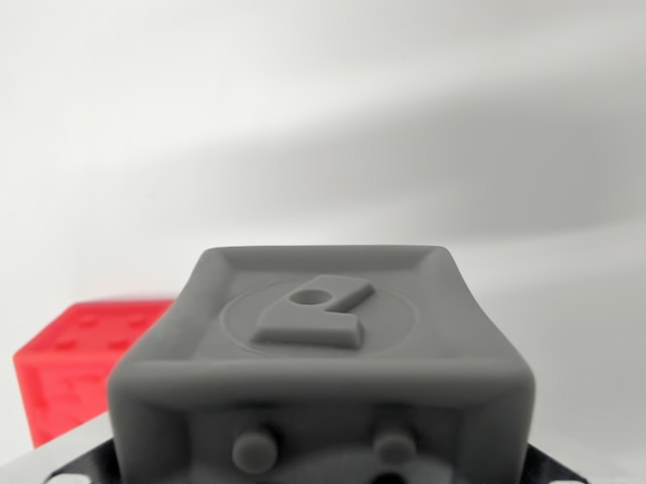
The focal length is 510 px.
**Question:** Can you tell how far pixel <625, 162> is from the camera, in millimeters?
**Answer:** 243 millimeters, roughly.

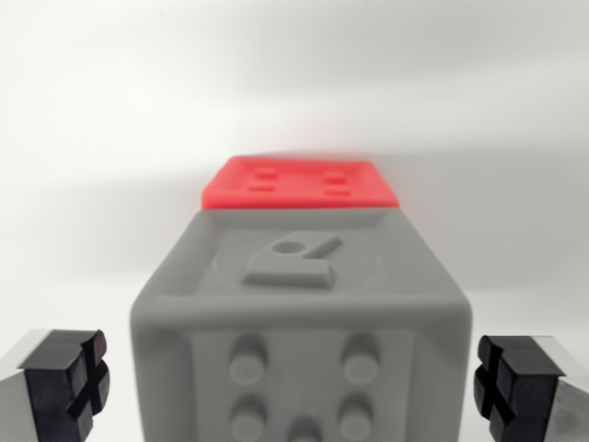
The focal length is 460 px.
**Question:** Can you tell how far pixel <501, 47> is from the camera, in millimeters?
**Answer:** 163 millimeters, roughly.

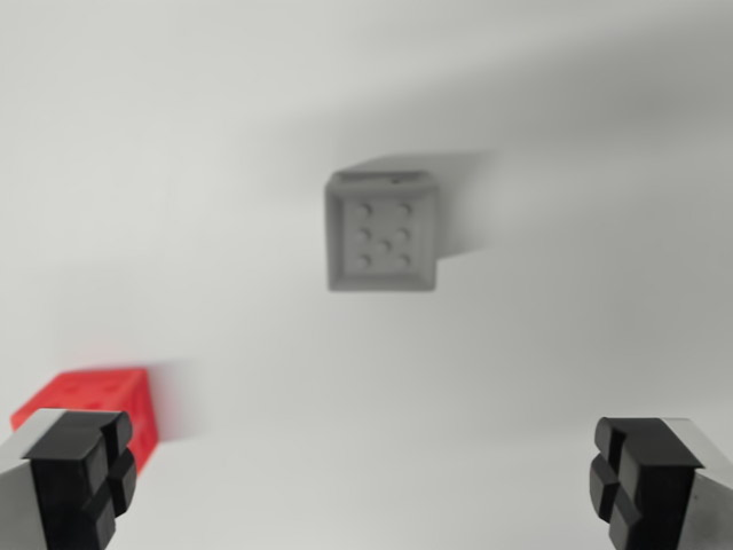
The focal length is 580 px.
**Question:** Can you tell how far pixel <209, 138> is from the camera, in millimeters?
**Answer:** 321 millimeters, roughly.

